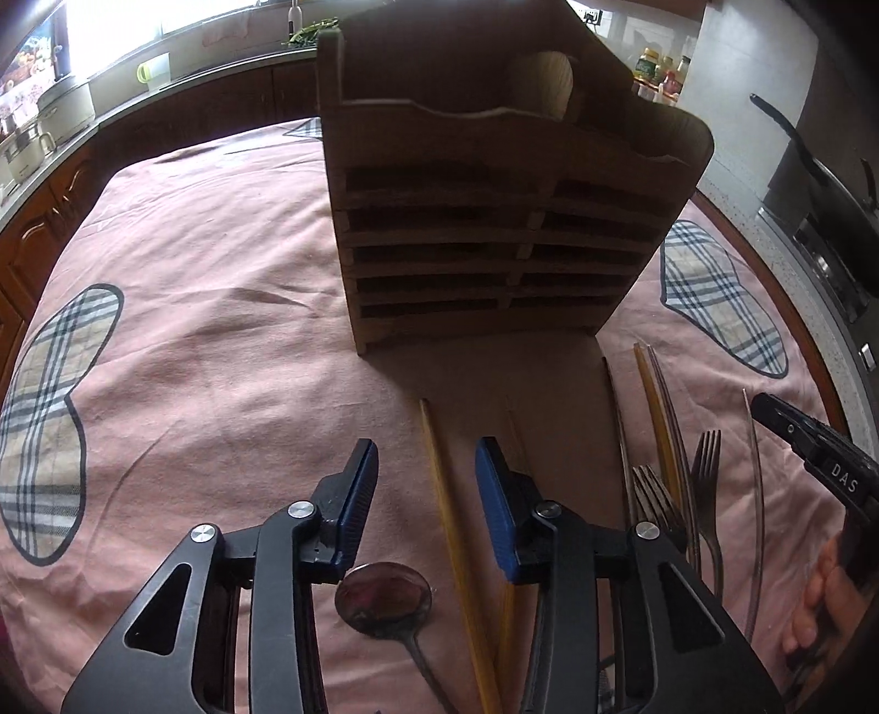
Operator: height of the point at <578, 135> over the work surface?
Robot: 0.109 metres
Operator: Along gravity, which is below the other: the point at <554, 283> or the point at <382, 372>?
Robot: the point at <382, 372>
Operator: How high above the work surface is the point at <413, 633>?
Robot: 0.000 metres
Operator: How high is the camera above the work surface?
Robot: 0.135 metres
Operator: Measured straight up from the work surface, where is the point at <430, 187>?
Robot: 0.084 metres
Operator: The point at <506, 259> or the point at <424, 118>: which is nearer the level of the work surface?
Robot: the point at <506, 259>
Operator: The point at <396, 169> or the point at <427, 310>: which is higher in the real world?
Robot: the point at <396, 169>
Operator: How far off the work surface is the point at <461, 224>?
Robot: 0.069 metres
